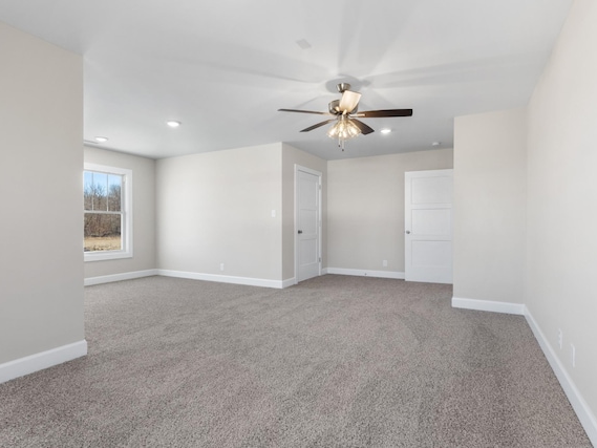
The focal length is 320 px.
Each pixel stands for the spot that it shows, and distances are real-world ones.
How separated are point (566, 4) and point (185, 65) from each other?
276 cm

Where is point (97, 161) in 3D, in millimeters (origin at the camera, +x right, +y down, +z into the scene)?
(-3560, -1114, 5725)

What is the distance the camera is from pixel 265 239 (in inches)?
212

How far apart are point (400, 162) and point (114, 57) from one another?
4.83 m

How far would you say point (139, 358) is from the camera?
2.58 meters

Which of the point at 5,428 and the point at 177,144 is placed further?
the point at 177,144

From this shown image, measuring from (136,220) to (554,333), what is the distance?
658cm

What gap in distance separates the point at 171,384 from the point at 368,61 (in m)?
2.86

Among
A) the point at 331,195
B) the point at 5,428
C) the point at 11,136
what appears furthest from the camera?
the point at 331,195

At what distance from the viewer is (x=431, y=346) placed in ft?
8.84

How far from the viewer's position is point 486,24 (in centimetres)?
211

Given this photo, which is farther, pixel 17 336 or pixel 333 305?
pixel 333 305

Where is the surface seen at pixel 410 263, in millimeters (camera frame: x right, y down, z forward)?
(2073, 735, 5759)

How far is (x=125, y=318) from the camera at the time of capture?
3.68m

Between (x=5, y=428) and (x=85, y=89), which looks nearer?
(x=5, y=428)

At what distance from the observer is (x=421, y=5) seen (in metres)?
1.95

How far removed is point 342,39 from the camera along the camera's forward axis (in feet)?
7.60

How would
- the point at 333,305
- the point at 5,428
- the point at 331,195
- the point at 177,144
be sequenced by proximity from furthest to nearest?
the point at 331,195
the point at 177,144
the point at 333,305
the point at 5,428

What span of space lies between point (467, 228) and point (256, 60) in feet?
9.99

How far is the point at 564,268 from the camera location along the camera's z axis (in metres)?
2.02

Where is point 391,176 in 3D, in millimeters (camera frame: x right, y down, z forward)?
(1820, -916, 6088)

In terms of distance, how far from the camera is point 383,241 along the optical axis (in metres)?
6.17

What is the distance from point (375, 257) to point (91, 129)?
17.0 feet
